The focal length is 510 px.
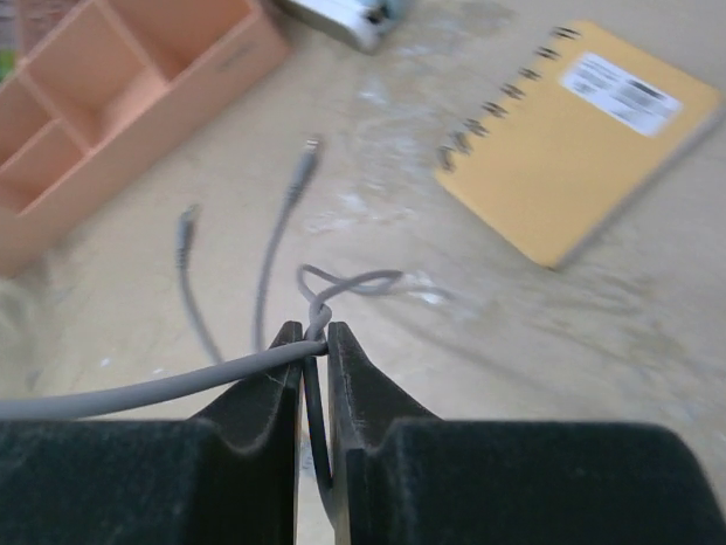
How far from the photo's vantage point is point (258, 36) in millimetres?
336

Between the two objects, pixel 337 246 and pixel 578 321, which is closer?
pixel 578 321

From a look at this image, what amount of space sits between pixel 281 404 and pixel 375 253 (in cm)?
20.9

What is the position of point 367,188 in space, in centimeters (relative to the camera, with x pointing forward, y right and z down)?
(30.4, 0.2, -4.9)

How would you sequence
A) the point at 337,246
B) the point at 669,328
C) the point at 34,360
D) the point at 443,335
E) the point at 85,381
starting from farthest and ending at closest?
the point at 34,360
the point at 85,381
the point at 337,246
the point at 443,335
the point at 669,328

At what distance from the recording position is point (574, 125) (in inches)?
9.96

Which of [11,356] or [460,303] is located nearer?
[460,303]

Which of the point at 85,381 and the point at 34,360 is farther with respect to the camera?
the point at 34,360

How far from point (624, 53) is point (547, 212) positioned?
0.083m

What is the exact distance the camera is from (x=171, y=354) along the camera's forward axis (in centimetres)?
33.2

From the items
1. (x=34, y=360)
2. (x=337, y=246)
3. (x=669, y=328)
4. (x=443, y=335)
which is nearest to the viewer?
(x=669, y=328)

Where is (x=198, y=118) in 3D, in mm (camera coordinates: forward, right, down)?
(371, -123, -115)

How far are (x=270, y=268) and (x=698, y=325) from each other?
8.71 inches

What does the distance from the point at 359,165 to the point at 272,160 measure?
66 mm

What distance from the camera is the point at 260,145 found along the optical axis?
348mm

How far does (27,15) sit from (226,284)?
0.919 feet

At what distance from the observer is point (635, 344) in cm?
22.8

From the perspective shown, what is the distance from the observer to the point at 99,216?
40.2 cm

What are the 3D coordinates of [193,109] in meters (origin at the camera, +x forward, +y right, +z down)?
(0.362, -0.124, -0.119)

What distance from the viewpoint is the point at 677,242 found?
232 mm

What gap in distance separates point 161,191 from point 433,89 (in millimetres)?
213

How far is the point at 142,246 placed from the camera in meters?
0.371

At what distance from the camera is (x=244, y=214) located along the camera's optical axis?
33.8 cm
